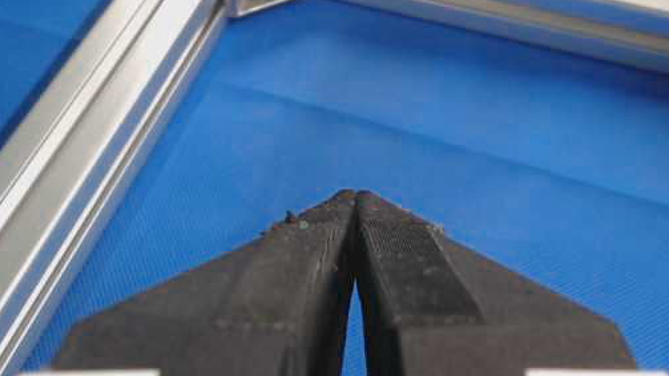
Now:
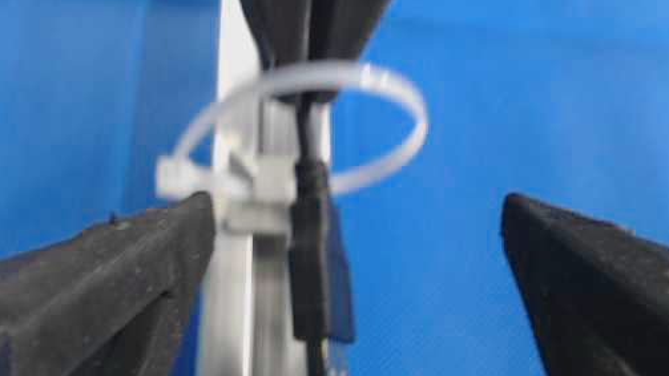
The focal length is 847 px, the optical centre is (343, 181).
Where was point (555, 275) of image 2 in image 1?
on the gripper
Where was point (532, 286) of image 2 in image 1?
on the gripper
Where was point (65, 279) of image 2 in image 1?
on the gripper
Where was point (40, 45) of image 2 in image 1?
out of view
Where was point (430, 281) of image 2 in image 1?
out of view
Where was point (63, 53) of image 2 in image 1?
out of view
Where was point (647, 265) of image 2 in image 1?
on the gripper
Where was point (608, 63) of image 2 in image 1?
out of view
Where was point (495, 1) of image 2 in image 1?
out of view
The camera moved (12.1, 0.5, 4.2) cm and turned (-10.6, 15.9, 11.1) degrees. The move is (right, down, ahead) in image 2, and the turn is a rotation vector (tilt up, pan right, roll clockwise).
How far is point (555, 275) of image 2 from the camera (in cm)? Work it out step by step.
Same point in image 1: it moves with the camera, so can't triangulate
Depth by eye: about 12.8 cm
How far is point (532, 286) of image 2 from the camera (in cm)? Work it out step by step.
Same point in image 1: it moves with the camera, so can't triangulate
Depth by eye: about 14.3 cm
